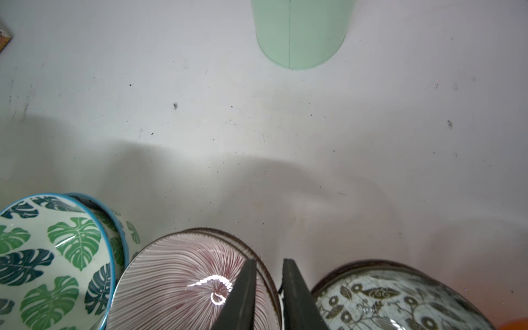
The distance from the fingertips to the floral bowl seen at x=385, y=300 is eleven centimetres.
